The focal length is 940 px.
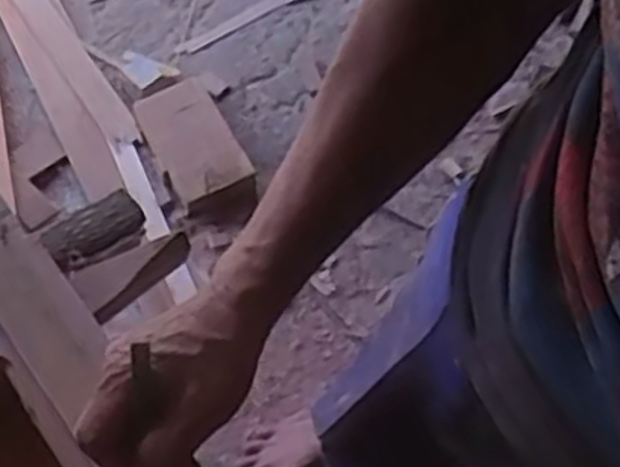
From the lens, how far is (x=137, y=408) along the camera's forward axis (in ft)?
1.659

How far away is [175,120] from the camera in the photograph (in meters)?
1.470

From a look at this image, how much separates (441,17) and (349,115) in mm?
68

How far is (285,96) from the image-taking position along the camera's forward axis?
156.5 centimetres

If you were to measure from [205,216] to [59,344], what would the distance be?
0.845 meters

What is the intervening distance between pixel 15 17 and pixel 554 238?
139.5 centimetres

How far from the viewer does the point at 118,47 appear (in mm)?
1601

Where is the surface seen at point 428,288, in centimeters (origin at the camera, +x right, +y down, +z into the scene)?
(7.8, 3.7, 63.5)

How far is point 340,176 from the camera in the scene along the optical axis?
19.91 inches

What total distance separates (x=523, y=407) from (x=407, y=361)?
0.717ft

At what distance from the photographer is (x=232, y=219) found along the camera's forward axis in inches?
56.76

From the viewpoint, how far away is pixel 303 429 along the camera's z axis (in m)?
1.309

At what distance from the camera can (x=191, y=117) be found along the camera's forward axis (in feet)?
4.844

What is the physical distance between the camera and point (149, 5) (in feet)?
5.371

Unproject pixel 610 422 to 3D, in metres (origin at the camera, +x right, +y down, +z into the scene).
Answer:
(0.123, 0.078, 0.404)

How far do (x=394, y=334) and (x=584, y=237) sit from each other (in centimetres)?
31.4

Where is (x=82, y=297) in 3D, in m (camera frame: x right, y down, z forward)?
(-0.157, 0.044, 0.633)

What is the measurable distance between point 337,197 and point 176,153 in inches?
37.16
